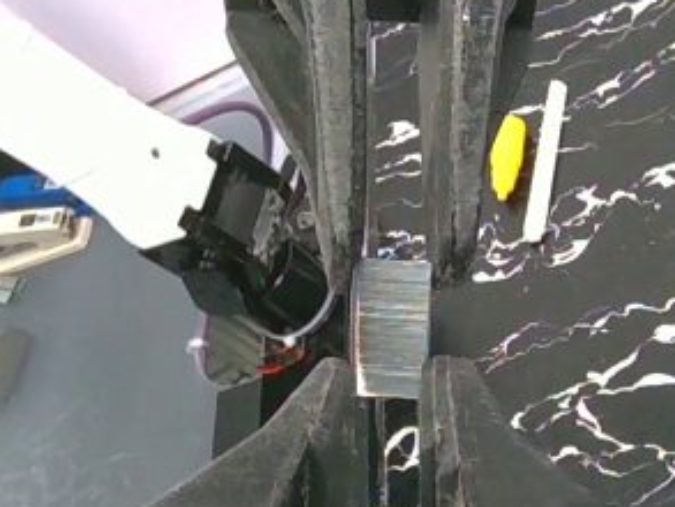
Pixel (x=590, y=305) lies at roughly twenty inches from the camera.
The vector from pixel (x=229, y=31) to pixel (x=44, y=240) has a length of twenty-nine inches.
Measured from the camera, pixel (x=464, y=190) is five inches away.
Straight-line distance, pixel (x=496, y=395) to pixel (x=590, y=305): three inches.
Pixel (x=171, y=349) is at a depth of twenty-eight inches.
